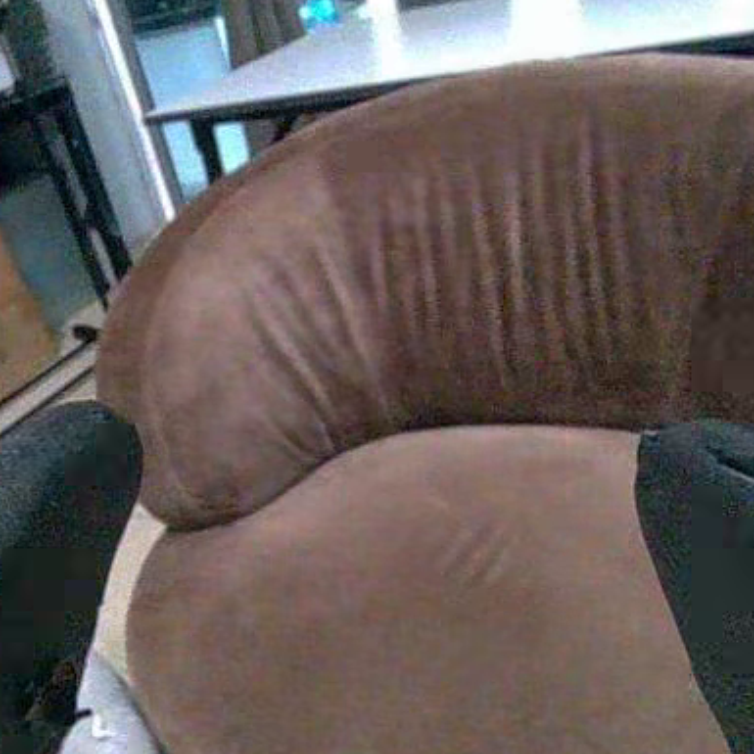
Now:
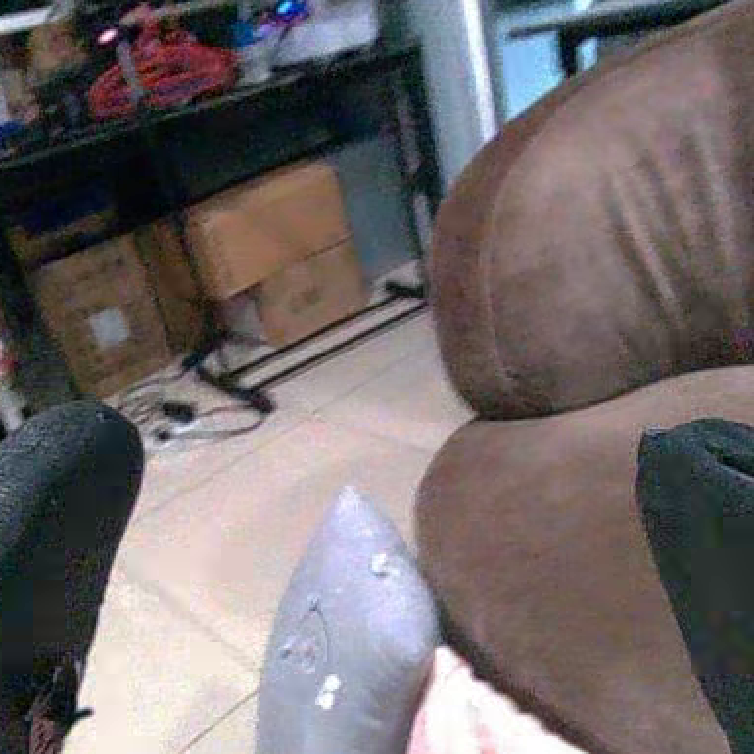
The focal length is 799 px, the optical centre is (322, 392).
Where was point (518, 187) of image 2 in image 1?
[167, 319]
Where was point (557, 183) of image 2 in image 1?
[202, 310]
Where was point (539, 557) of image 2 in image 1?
[239, 692]
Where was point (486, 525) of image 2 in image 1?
[190, 663]
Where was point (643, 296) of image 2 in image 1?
[297, 396]
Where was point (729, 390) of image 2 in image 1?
[381, 469]
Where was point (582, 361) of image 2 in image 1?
[255, 465]
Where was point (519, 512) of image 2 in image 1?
[217, 644]
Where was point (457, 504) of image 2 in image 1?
[161, 641]
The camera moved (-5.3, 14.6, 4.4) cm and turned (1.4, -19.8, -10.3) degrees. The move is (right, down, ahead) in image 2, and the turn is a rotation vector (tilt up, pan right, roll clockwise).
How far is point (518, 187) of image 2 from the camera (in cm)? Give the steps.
Same point in image 1: (167, 319)
Lens distortion: small
Without the rotation = (167, 319) rotated by (-1.4, 19.8, 10.3) degrees = (458, 338)
Shift in y = 338 - 187 = 151 px
Pixels from centre = 338 - 392 = -54 px
Depth = (focal length · move down - pixels from centre · move ahead) / shift = (799 · 14.6 - (-54) · 4.4) / 151 = (11665.4 - (-237.6)) / 151 = 11903 / 151 = 78.8 cm
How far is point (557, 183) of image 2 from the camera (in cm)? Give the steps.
Same point in image 1: (202, 310)
Lens distortion: small
Without the rotation = (202, 310) rotated by (-1.4, 19.8, 10.3) degrees = (495, 334)
Shift in y = 334 - 183 = 151 px
Pixels from centre = 334 - 392 = -58 px
Depth = (focal length · move down - pixels from centre · move ahead) / shift = (799 · 14.6 - (-58) · 4.4) / 151 = (11665.4 - (-255.2)) / 151 = 11920.6 / 151 = 78.9 cm
